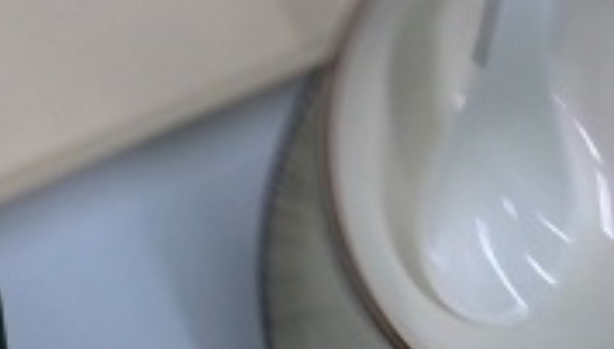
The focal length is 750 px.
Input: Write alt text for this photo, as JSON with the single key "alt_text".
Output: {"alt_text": "Blurry close-up of pale tableware with a brown edge and a white utensil, beside a beige flat-edged object on a blue-grey surface."}
Input: Need depth of the spot at pixel (12,174) from the camera.
Output: 20.3 centimeters
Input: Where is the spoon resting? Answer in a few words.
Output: In the bowl
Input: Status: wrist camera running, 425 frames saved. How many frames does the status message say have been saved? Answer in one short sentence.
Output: The status message says 425 frames have been saved.
Input: Estimate the distance between the camera and the bowl @ (595,181).
Output: 20.5 centimeters
Input: what depth is the spoon @ (494,181) at
Output: 18.7 centimeters
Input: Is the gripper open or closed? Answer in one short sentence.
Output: It can't be told, because the gripper's jaws aren't clearly visible in the photo.
